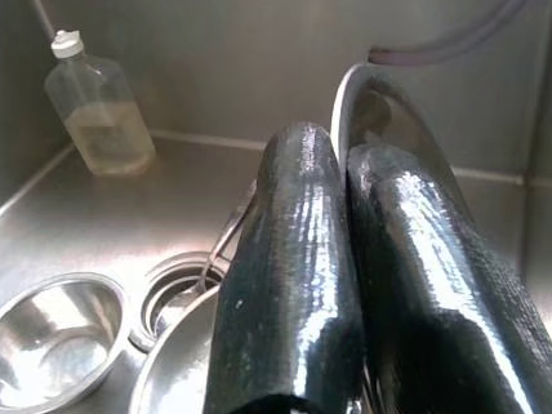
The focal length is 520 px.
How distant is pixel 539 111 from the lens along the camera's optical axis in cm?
40.2

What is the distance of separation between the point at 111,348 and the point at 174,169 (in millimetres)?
240

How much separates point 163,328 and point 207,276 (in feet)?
0.193

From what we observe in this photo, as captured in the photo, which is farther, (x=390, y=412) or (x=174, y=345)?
(x=174, y=345)

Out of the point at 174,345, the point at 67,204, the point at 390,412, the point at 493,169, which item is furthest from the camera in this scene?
the point at 67,204

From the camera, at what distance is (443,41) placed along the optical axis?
408mm

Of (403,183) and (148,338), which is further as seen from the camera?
(148,338)

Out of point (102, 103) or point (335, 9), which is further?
point (102, 103)

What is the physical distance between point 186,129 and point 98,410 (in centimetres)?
31.9

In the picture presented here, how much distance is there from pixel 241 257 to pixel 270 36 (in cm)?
44.1

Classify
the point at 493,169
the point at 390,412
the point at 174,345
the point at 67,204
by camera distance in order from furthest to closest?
the point at 67,204 → the point at 493,169 → the point at 174,345 → the point at 390,412

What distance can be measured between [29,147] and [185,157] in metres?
0.179

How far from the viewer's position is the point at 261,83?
515 millimetres

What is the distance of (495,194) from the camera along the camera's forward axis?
46.7 cm

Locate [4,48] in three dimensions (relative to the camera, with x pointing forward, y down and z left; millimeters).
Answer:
(540, -170, 291)

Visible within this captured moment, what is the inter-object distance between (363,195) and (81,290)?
41.6 centimetres

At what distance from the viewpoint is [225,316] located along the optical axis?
0.062 metres

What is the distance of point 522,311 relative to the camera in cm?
6.0

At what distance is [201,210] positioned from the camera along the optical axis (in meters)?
0.531

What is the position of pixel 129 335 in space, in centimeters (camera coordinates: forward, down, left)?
(42.2, 10.1, 11.7)

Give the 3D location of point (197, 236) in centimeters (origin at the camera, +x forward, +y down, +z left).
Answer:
(50.8, 2.7, 7.6)

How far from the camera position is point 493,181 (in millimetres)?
477

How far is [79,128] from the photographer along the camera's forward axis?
556 millimetres
